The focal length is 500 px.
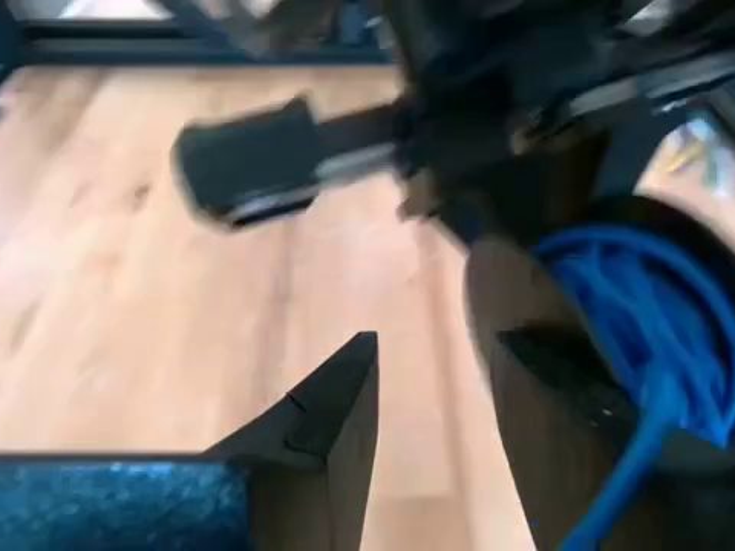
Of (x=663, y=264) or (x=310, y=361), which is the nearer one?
(x=663, y=264)

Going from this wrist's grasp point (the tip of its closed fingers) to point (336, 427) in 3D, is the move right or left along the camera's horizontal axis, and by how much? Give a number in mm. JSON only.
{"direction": "left", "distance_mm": 20}

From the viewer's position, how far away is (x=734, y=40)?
0.13 meters

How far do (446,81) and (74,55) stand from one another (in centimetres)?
55.5

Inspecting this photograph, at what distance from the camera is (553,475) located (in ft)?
0.24

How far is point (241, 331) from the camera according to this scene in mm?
323

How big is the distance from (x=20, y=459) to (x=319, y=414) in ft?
0.12

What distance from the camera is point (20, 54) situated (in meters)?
0.52

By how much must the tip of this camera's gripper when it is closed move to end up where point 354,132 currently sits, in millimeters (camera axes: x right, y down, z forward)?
(-19, -55, 18)

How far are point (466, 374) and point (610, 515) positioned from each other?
249mm

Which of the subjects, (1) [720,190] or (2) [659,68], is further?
(1) [720,190]

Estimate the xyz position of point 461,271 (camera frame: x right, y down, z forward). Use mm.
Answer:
(68, -3, 353)

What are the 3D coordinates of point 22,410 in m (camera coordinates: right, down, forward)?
(-0.197, 0.078, 0.290)

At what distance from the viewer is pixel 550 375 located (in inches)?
3.13

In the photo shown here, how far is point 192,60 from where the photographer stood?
1.743ft

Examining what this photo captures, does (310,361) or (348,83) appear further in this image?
(348,83)

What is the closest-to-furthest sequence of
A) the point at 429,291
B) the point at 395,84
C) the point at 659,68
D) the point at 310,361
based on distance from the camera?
the point at 659,68 → the point at 310,361 → the point at 429,291 → the point at 395,84

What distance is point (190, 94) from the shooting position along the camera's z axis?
496 mm

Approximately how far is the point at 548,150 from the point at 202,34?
0.52 meters

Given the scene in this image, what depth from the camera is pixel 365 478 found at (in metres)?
0.09

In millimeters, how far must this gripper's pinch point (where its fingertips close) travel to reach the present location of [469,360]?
210

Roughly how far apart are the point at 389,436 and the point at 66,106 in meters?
0.44

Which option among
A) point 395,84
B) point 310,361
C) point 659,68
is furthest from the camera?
point 395,84

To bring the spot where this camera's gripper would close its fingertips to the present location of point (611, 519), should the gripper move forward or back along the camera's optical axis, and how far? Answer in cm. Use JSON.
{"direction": "back", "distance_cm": 5.0}

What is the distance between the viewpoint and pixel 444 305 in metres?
0.34

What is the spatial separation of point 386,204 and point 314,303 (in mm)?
110

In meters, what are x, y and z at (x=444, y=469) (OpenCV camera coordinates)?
(0.043, 0.106, 0.268)
